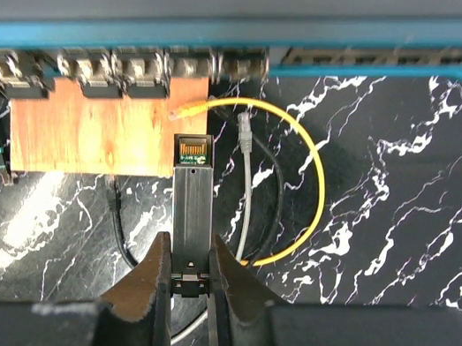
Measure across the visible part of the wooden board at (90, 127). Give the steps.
Physical size: about 22.1 cm
Edge pixels: (11, 127), (206, 127)
Apparent size = 206 - 11 = 195 px
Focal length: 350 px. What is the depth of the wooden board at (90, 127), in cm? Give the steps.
Depth = focal length * physical size / apparent size = 350 * 22.1 / 195 = 39.7 cm
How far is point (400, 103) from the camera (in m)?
0.402
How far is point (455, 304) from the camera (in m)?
0.423
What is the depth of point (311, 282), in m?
0.419
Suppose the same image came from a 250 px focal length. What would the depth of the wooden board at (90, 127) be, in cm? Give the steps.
Depth = focal length * physical size / apparent size = 250 * 22.1 / 195 = 28.3 cm
